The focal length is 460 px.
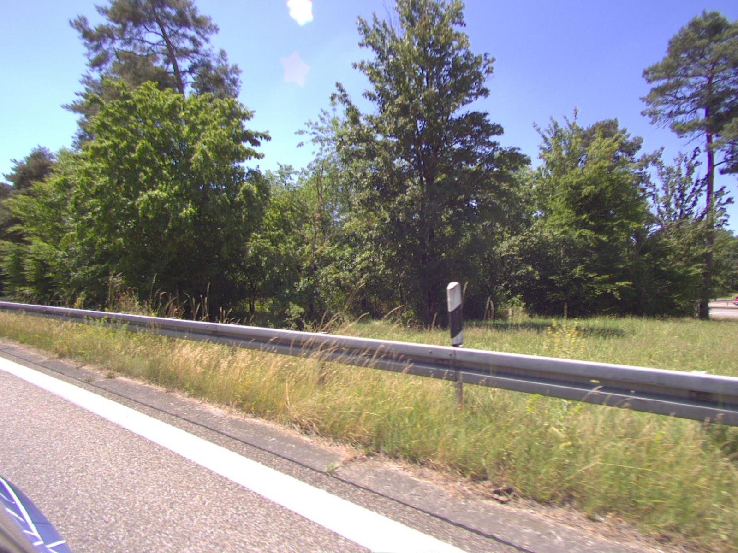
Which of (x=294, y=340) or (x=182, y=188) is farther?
(x=182, y=188)

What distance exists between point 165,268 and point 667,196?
27366 millimetres

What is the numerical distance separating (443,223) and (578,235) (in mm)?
9817

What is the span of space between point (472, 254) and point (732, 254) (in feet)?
78.4

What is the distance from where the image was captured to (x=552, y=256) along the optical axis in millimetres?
22921

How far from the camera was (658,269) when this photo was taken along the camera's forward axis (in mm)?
22508

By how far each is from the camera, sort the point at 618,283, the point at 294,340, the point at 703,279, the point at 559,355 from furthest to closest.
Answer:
the point at 703,279, the point at 618,283, the point at 294,340, the point at 559,355

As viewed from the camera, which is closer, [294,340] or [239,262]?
[294,340]

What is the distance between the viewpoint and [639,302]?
21652 millimetres

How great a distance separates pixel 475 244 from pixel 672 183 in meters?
20.2

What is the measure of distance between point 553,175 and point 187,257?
747 inches

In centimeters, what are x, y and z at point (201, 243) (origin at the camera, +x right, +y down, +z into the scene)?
(-479, -92, 1335)

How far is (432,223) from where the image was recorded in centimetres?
1331

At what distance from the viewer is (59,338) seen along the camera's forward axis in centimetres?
942

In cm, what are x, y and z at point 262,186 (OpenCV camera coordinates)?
(-324, -266, 1414)

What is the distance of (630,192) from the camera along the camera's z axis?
66.6 ft

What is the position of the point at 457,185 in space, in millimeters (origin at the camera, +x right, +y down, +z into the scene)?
(2599, -2589, 13335)

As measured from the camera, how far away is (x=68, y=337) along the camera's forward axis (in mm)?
9328

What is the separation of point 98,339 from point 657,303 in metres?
22.5

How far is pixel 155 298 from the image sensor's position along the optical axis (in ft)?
44.5

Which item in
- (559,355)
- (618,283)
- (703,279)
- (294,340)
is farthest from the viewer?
(703,279)

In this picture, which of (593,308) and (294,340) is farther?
(593,308)

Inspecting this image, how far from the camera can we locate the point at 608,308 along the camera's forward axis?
20.4 meters
